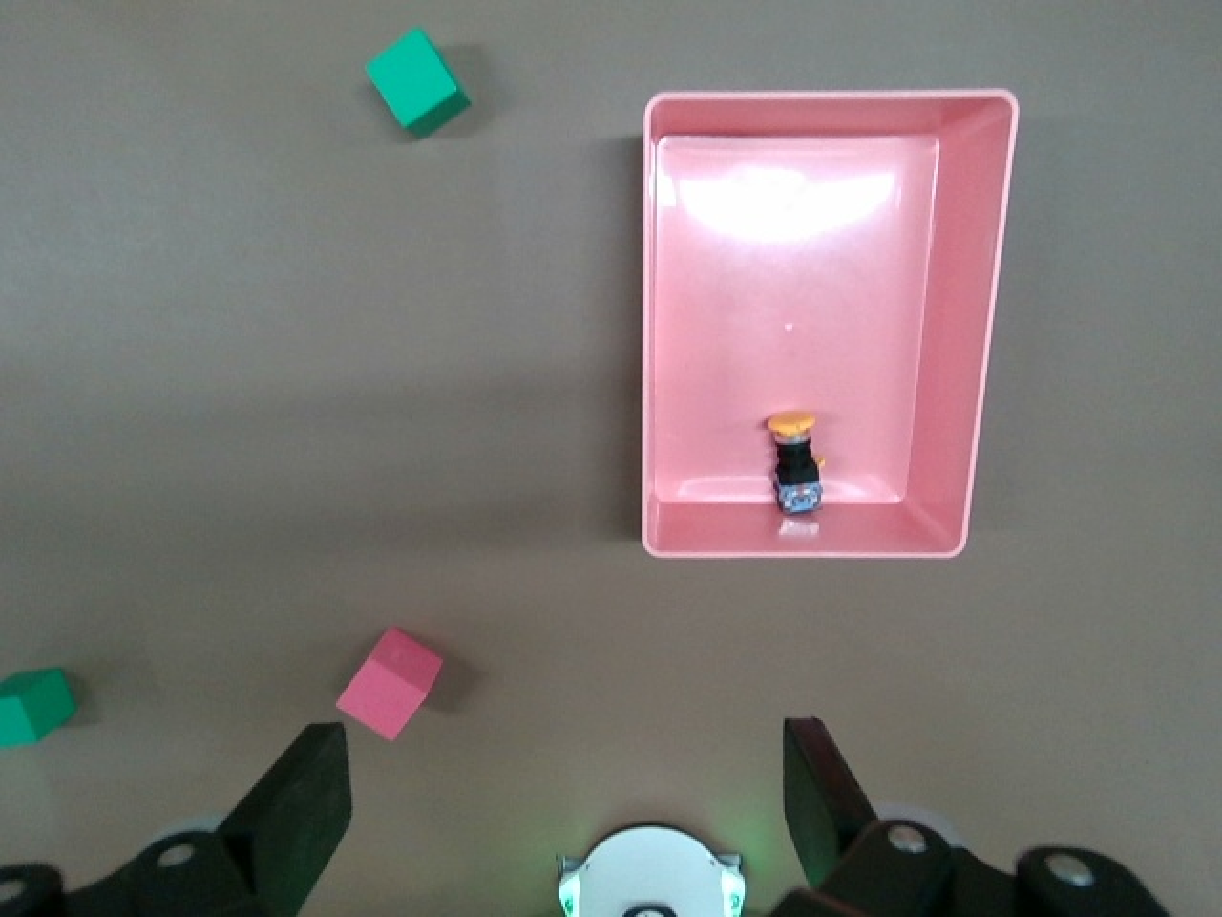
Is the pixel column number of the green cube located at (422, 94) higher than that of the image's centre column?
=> No.
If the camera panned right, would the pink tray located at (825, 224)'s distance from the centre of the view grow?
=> No.
